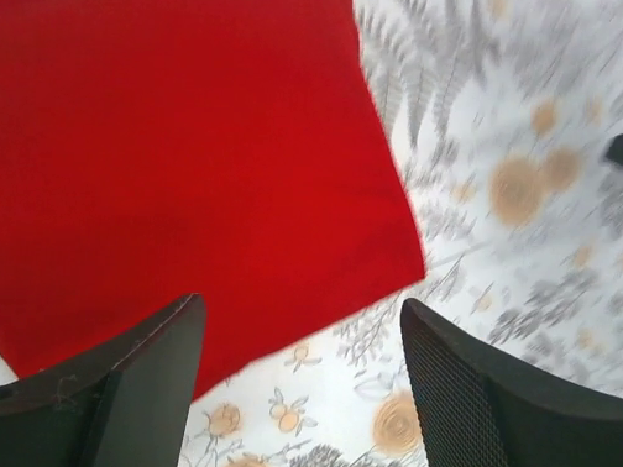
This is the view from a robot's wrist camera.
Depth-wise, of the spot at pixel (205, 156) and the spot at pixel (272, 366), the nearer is the spot at pixel (205, 156).
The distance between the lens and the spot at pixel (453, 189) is 12 inches.
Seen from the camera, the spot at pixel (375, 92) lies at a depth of 11 inches.
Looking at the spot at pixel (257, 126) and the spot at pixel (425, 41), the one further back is the spot at pixel (425, 41).
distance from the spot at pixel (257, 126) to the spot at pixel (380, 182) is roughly 3 inches
